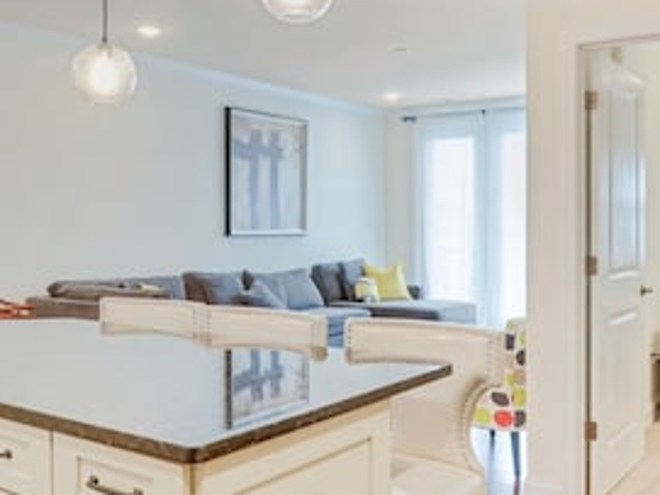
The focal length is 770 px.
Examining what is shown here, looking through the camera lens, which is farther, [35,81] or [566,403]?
[35,81]

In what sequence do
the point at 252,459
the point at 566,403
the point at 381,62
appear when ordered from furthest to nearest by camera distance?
the point at 381,62 > the point at 566,403 > the point at 252,459

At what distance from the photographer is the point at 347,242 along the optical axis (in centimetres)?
872

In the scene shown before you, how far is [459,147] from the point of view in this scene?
8.77 metres

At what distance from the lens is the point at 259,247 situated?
24.7 ft

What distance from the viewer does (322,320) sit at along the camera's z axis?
230cm

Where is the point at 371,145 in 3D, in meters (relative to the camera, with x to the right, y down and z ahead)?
(0.50, -1.23, 9.08)

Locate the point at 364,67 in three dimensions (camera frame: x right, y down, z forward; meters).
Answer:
(0.31, -1.60, 6.73)

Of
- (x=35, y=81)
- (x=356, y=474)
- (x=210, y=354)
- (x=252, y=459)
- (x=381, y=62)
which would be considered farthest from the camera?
(x=381, y=62)

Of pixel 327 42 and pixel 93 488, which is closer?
pixel 93 488

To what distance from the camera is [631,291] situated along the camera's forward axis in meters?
3.87

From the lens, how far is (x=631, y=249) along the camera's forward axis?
3852 millimetres

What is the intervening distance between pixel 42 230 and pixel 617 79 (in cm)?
397

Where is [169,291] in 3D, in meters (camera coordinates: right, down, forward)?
(-1.25, 0.34, 6.06)

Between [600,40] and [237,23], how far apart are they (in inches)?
109

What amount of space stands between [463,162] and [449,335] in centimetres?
686

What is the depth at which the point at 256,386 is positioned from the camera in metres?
1.74

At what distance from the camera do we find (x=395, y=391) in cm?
174

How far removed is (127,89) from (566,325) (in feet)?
6.88

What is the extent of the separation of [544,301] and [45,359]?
6.99ft

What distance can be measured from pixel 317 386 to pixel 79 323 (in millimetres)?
1529

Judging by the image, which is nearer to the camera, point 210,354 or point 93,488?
point 93,488

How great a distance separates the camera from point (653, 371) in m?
4.94
